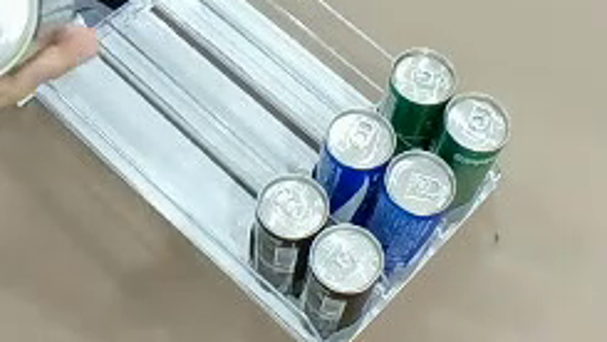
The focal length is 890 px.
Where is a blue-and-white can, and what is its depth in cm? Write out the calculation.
Position in the image: (360, 142)
Opposite edges: (320, 156), (383, 176)
Size in pixels = sqrt((383 - 320)^2 + (176 - 156)^2) = 66 px
Real size: about 4.8 cm
Distance = focal length * real size / size in pixels = 890 * 4.8 / 66 = 64.7 cm
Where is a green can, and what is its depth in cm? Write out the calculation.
Position in the image: (471, 142)
Opposite edges: (440, 141), (497, 157)
Size in pixels = sqrt((497 - 440)^2 + (157 - 141)^2) = 59 px
Real size: about 4.4 cm
Distance = focal length * real size / size in pixels = 890 * 4.4 / 59 = 66.4 cm
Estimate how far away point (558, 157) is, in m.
0.820
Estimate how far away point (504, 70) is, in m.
0.858
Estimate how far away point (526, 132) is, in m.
0.828
